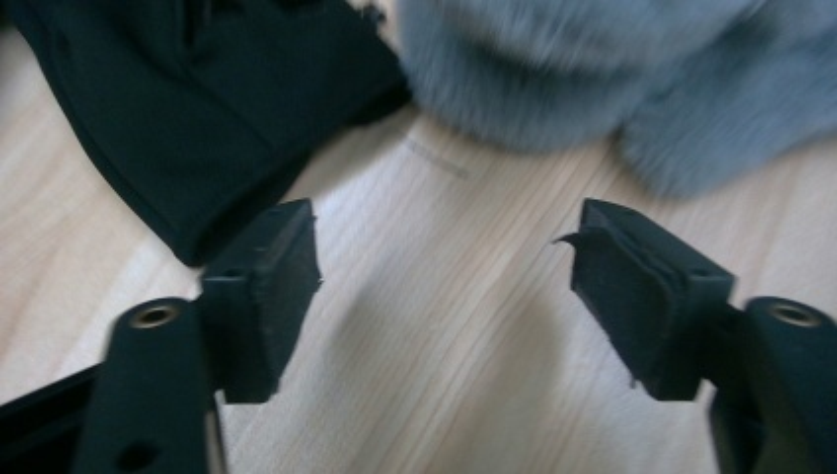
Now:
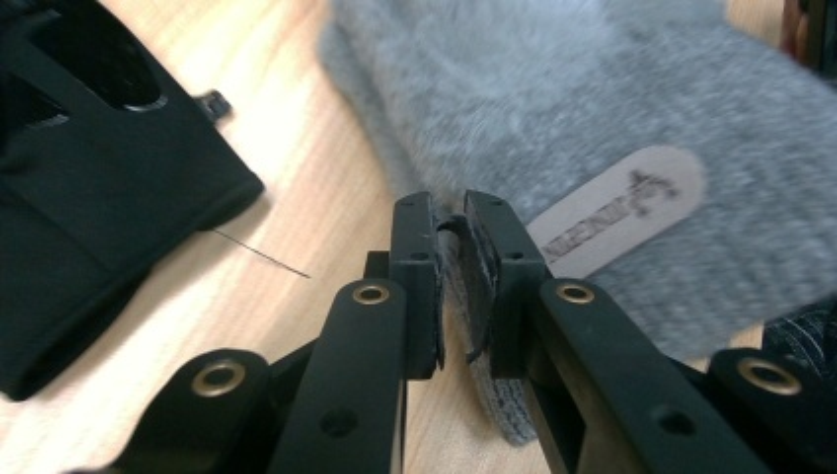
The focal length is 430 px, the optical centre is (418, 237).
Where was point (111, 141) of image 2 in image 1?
[279, 35]
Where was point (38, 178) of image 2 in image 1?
[217, 66]
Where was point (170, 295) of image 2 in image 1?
[326, 187]
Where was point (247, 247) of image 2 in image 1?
[402, 145]
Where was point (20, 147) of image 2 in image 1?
[205, 39]
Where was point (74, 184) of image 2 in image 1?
[246, 71]
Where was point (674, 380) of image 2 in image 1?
on the gripper
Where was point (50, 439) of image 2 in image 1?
hidden
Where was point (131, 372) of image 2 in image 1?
hidden
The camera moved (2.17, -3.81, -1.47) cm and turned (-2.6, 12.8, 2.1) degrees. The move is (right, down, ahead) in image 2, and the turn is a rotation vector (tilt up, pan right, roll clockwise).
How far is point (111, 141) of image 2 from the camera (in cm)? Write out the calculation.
Same point in image 1: (279, 35)
Lens distortion: small
With the camera's turn undone = (279, 35) rotated by (2.6, -12.8, -2.1) degrees = (148, -6)
Disparity in y = -6 − 141 = -147 px
Pixels from centre = -6 − 237 = -243 px
Depth = (focal length × move down − pixels from centre × move ahead) ÷ disparity = (430 × (-3.81) − (-243) × (-1.47)) ÷ (-147) = (-1638.3 − 357.21) ÷ (-147) = -1995.51 ÷ (-147) = 13.6 cm
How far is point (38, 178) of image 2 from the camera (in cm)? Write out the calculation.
Same point in image 1: (217, 66)
Lens distortion: small
With the camera's turn undone = (217, 66) rotated by (2.6, -12.8, -2.1) degrees = (69, 26)
Disparity in y = 26 − 178 = -152 px
Pixels from centre = 26 − 237 = -211 px
Depth = (focal length × move down − pixels from centre × move ahead) ÷ disparity = (430 × (-3.81) − (-211) × (-1.47)) ÷ (-152) = (-1638.3 − 310.17) ÷ (-152) = -1948.47 ÷ (-152) = 12.8 cm
